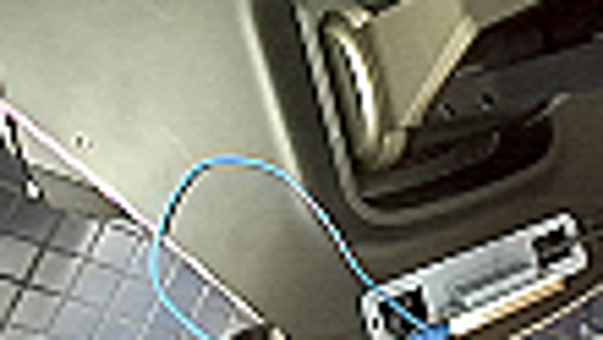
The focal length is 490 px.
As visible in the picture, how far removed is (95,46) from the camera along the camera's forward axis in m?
0.37

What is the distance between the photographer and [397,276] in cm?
40.0

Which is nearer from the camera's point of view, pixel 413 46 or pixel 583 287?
pixel 413 46

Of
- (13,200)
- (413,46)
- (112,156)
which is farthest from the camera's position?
(13,200)

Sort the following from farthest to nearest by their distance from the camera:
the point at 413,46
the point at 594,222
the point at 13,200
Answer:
the point at 13,200
the point at 594,222
the point at 413,46

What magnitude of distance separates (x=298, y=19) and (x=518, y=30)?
6.39 inches

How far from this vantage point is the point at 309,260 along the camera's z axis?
0.39m

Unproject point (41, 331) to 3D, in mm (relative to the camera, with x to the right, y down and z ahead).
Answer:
(-330, 205, 651)

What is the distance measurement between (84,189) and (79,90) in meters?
0.08

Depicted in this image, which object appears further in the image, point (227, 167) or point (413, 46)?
point (227, 167)

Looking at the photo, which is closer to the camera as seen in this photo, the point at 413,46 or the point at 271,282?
the point at 413,46

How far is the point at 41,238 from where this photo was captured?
647 mm

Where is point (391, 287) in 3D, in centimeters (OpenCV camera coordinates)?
(7.4, 9.5, 39.7)

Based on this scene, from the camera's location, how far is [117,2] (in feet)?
1.22

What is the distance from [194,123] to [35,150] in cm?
11.2

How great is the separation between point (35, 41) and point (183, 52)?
10.1cm

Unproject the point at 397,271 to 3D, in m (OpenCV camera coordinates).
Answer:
(0.079, 0.083, 0.401)

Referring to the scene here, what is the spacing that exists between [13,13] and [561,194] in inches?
18.59

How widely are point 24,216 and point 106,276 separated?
0.414ft

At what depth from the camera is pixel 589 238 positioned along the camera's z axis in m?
0.43

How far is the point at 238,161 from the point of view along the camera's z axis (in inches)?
14.85

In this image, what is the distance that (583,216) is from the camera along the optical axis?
1.466 feet

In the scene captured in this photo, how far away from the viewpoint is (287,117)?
389 millimetres
